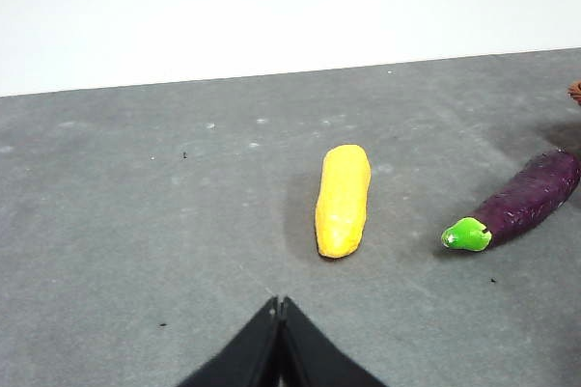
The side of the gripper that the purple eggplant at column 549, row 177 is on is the right.
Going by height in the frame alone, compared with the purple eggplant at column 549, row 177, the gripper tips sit lower.
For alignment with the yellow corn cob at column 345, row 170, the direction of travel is right.
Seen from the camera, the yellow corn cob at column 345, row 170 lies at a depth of 0.351 metres.
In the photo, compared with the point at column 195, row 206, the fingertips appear lower.
